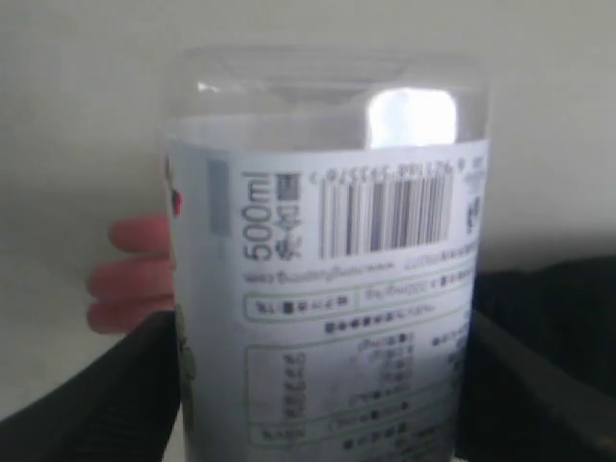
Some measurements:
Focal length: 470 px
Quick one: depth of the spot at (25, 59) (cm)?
Roughly 25.5 cm.
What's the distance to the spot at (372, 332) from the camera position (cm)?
The depth is 8.4 cm.
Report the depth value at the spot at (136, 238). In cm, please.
21.7 cm.
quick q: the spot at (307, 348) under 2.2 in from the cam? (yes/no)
No
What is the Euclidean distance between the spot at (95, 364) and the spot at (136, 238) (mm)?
Straight line: 132 mm.
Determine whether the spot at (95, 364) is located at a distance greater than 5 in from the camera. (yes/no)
No
